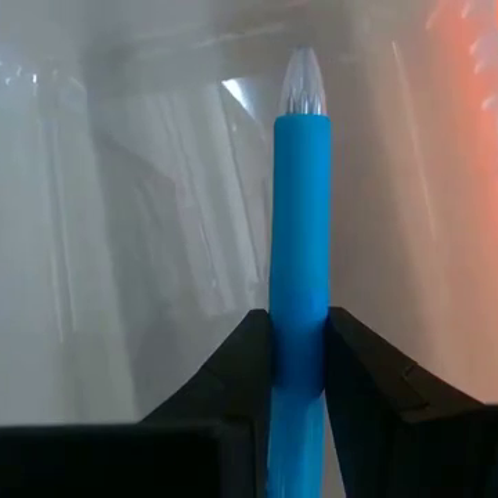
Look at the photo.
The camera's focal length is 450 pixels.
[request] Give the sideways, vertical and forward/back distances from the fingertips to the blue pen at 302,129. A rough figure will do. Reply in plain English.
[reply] Shift 1 mm to the right, 46 mm up and 2 mm forward.
